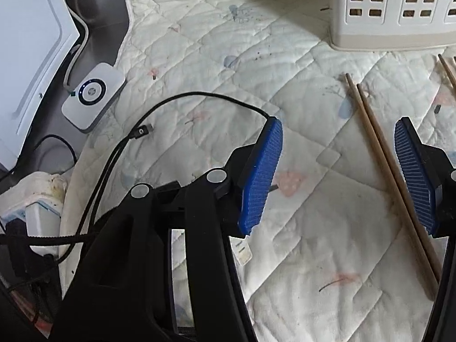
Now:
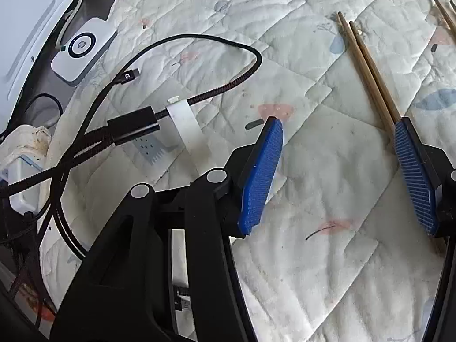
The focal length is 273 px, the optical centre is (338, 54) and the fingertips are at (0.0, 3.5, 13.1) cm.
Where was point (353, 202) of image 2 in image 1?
[361, 259]
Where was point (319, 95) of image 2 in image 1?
[329, 160]
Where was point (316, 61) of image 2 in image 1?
[326, 126]
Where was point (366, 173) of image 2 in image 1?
[371, 233]
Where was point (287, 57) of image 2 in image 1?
[298, 122]
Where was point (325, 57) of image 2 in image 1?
[334, 121]
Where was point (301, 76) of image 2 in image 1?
[311, 141]
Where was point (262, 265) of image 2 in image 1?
[280, 312]
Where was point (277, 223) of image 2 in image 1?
[293, 277]
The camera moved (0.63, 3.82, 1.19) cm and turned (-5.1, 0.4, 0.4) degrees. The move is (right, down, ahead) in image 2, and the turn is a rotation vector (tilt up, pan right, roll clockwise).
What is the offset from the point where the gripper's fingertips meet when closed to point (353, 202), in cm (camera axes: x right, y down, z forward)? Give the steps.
Same point in image 1: (361, 259)
Lens distortion: too large to triangulate
Depth ≈ 15.5 cm
Right of the camera ≈ 1.0 cm
Down from the camera ≈ 9.5 cm
From the fingertips = (right, down, depth) − fingertips = (1.0, 9.5, 15.5) − (0.0, 3.5, 13.1) = (1.0, 6.0, 2.4) cm
Is that point where the fingertips would close? no
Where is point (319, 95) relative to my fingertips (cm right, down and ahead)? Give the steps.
Same point in image 1: (329, 160)
Lens distortion: too large to triangulate
Depth ≈ 21.3 cm
Right of the camera = (x − centre x) × depth / focal length = (319 − 338) × 21.3 / 273 = -1.5 cm
Down from the camera = (y − centre y) × depth / focal length = (95 − 54) × 21.3 / 273 = 3.2 cm
From the fingertips = (right, down, depth) − fingertips = (-1.5, 3.2, 21.3) − (0.0, 3.5, 13.1) = (-1.5, -0.3, 8.2) cm
Is that point where the fingertips would close? no
